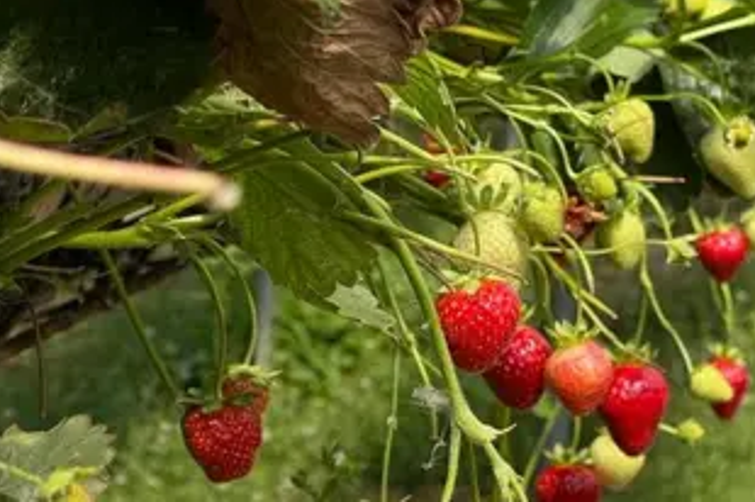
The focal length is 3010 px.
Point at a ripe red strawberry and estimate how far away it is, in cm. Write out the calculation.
Location: (478, 322)
Opposite edges: (459, 366), (498, 279)
Apparent size = sqrt((498 - 459)**2 + (366 - 279)**2) = 95 px
Physical size ~ 3.7 cm
Distance = focal length * physical size / apparent size = 3010 * 3.7 / 95 = 117.2 cm
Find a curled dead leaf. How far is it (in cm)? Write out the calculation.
Location: (327, 42)
Opposite edges: (220, 62), (456, 18)
Apparent size = sqrt((456 - 220)**2 + (62 - 18)**2) = 240 px
Physical size ~ 7.3 cm
Distance = focal length * physical size / apparent size = 3010 * 7.3 / 240 = 91.6 cm
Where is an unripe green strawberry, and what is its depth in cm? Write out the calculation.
Location: (736, 157)
Opposite edges: (726, 125), (753, 198)
Apparent size = sqrt((753 - 726)**2 + (198 - 125)**2) = 78 px
Physical size ~ 4.0 cm
Distance = focal length * physical size / apparent size = 3010 * 4.0 / 78 = 154.4 cm
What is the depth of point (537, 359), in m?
1.292
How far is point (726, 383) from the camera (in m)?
1.640
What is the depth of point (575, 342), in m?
1.319
